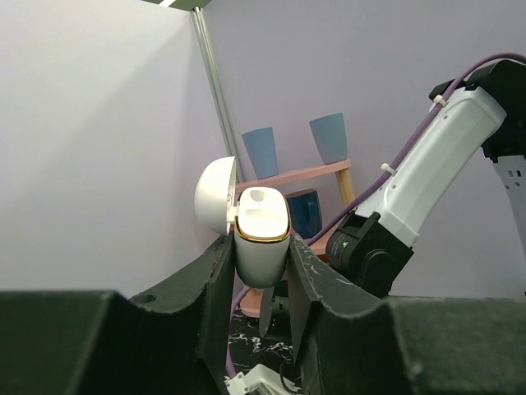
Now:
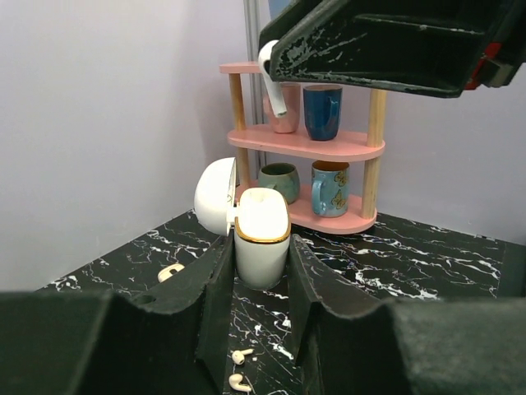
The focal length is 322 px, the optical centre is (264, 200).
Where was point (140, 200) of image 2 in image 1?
hidden
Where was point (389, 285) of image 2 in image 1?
hidden
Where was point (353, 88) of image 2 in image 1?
[328, 188]
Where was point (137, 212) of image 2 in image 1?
hidden
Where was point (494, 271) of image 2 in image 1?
hidden
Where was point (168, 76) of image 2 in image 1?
[167, 208]
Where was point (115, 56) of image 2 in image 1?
[122, 201]
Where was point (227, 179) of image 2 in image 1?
moved
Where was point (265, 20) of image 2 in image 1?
[244, 150]
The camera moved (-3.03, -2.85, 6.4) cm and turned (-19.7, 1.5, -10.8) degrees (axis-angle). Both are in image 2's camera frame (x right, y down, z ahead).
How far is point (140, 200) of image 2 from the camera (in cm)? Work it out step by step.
In image 1: hidden, so can't triangulate
Depth by eye ≈ 75.8 cm
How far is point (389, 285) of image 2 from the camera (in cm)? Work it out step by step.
In image 1: hidden, so can't triangulate
Depth by eye ≈ 56.8 cm
